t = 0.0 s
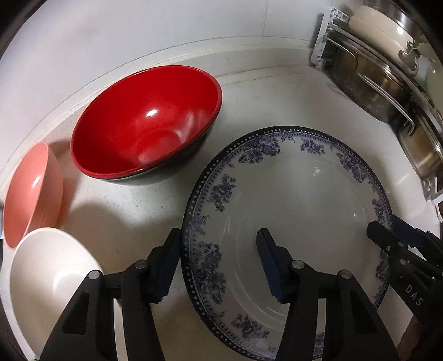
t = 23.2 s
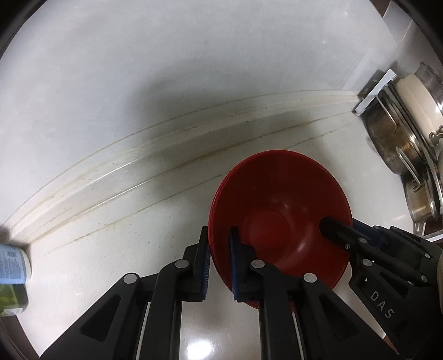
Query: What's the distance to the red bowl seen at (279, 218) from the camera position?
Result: Around 153 mm
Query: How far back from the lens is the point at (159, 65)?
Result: Around 86 mm
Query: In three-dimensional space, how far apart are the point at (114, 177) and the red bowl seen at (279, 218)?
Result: Around 168 mm
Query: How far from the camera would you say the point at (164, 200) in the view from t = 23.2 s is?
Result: Around 176 mm
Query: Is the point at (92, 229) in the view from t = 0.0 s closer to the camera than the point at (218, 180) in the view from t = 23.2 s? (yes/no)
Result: Yes
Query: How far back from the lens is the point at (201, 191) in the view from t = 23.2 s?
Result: Around 185 mm
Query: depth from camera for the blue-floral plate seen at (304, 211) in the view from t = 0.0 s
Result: Around 130 mm
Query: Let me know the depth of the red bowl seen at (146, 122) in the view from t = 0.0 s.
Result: Around 148 mm
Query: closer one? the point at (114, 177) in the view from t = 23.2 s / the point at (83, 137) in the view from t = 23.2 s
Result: The point at (83, 137) in the view from t = 23.2 s
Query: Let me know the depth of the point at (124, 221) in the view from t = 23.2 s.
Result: Around 162 mm
